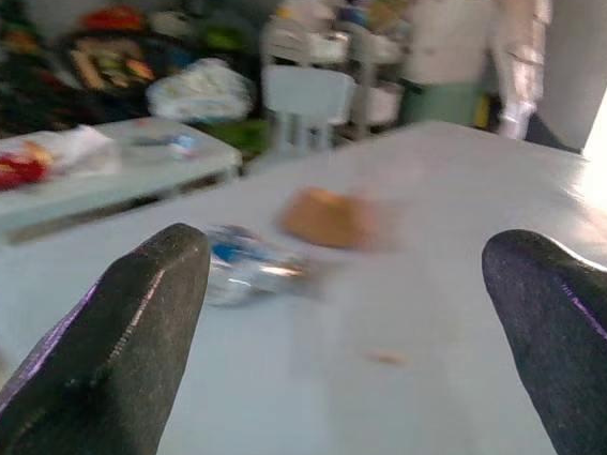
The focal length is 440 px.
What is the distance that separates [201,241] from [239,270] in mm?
228

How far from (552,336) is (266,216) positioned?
0.383 meters

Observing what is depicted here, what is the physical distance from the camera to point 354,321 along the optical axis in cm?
31.4

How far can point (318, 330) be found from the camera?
304 millimetres

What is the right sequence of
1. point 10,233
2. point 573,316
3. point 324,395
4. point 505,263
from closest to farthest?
point 573,316, point 505,263, point 324,395, point 10,233

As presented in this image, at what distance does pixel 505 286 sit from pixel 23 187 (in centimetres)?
125.2

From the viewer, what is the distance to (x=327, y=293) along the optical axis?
0.340 metres

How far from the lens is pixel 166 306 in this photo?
0.076 meters

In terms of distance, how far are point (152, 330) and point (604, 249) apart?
48.8 centimetres

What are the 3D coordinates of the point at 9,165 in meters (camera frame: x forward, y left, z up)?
(1.056, 0.711, 0.150)

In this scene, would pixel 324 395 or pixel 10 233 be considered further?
pixel 10 233

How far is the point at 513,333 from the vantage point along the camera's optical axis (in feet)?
0.297

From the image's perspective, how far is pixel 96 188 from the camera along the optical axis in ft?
3.672

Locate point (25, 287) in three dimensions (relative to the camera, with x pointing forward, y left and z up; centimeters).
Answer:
(32.4, 20.5, -4.4)

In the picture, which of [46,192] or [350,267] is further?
[46,192]

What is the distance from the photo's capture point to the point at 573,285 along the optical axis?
7.2 cm

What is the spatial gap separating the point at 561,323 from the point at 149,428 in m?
0.071

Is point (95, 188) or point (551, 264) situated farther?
point (95, 188)

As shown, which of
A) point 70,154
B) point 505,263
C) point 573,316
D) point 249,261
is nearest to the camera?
point 573,316

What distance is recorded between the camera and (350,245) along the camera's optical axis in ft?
1.310

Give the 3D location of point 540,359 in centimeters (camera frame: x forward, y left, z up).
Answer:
(8.0, -4.4, -2.4)

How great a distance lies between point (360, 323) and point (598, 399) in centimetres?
25.1

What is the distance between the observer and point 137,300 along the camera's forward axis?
0.223ft
